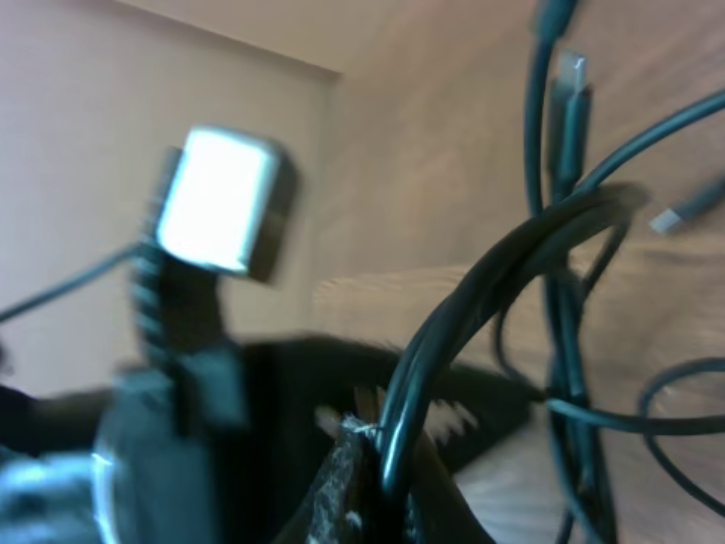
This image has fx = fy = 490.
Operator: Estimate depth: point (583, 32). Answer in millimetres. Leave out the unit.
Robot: 340
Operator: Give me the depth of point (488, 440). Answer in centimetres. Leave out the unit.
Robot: 14.6
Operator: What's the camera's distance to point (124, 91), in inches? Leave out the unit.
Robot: 31.3
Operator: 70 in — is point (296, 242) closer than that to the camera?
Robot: Yes.
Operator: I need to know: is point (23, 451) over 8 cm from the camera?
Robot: Yes.
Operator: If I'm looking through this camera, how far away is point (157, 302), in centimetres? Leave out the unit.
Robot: 15.1
